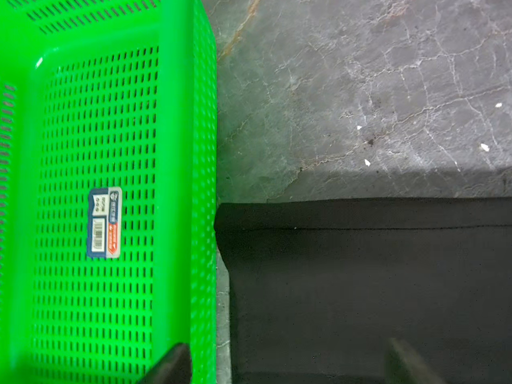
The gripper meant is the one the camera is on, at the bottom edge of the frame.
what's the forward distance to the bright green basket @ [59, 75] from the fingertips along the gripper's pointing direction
22.1cm
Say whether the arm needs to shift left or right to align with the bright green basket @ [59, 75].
left
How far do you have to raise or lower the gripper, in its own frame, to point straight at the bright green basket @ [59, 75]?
up by 7.8cm
